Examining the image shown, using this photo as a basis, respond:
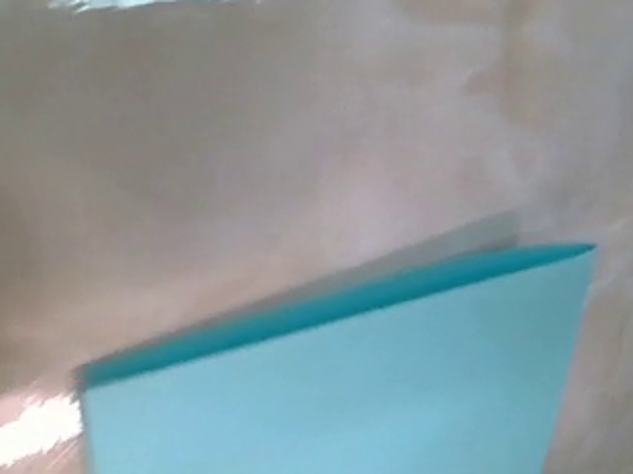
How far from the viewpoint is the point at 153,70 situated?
0.098 m

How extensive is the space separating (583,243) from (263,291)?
7.4 cm

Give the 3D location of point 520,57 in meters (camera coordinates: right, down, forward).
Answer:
(0.033, -0.029, 0.134)

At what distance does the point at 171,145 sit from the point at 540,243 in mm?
80

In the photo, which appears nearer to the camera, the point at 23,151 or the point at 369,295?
the point at 23,151

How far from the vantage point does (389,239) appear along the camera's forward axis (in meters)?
0.131

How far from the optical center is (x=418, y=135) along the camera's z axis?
0.127 m

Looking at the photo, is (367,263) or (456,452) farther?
(456,452)

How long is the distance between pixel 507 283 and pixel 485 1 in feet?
0.174

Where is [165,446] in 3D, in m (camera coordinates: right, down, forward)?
(-0.023, 0.032, 0.119)

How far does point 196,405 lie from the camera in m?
0.120

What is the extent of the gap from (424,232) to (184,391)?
48 mm

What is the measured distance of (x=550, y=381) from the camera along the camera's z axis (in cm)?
17.3

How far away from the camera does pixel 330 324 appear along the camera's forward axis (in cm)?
13.0

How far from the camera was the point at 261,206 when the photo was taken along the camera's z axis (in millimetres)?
114

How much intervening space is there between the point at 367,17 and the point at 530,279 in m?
0.066

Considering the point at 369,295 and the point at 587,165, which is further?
the point at 587,165

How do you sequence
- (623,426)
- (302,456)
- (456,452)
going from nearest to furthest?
(302,456) → (456,452) → (623,426)

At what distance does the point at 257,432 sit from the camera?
129 millimetres

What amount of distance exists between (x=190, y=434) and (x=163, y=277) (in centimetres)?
2.8

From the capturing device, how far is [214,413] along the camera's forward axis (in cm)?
12.2

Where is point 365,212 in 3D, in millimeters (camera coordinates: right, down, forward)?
(7, -4, 126)

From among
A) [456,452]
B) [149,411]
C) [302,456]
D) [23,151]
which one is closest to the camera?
[23,151]
